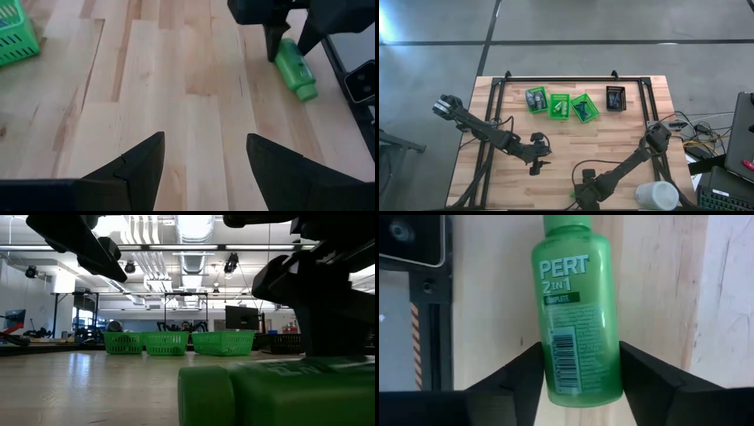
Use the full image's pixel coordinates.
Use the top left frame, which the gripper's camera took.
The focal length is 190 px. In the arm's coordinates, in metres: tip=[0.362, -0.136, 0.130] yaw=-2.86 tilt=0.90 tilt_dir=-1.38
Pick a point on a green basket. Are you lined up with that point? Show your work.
Green basket: pixel (17, 38)
Spot straight below the gripper: (187, 179)
Offset right in the image ≈ -0.216 m
Offset up in the image ≈ 0.153 m
Image right, in the arm's axes = (cos(yaw), sin(yaw)) = (cos(-2.86), sin(-2.86)) = (-0.961, -0.278)
Image up, in the arm's axes = (-sin(yaw), cos(yaw)) = (0.278, -0.961)
Move = offset right * image right + offset up * image up = -0.216 * (-0.961, -0.278) + 0.153 * (0.278, -0.961) = (0.250, -0.087) m
New position = tip + move = (0.362, -0.136) + (0.250, -0.087) = (0.612, -0.223) m
Length of the move = sqrt(0.250^2 + (-0.087)^2) = 0.265 m
Lined up (within 0.02 m)? 0.265 >= 0.02, so no
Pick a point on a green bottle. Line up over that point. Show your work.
Green bottle: pixel (296, 70)
Spot straight below the gripper: (187, 179)
Offset right in the image ≈ 0.144 m
Offset up in the image ≈ 0.135 m
Image right, in the arm's axes = (cos(yaw), sin(yaw)) = (cos(-2.86), sin(-2.86)) = (-0.961, -0.278)
Image up, in the arm's axes = (-sin(yaw), cos(yaw)) = (0.278, -0.961)
Move = offset right * image right + offset up * image up = 0.144 * (-0.961, -0.278) + 0.135 * (0.278, -0.961) = (-0.101, -0.170) m
New position = tip + move = (0.362, -0.136) + (-0.101, -0.170) = (0.261, -0.306) m
Length of the move = sqrt((-0.101)^2 + (-0.170)^2) = 0.198 m
Lined up before moving (within 0.02 m)? 0.198 >= 0.02, so no
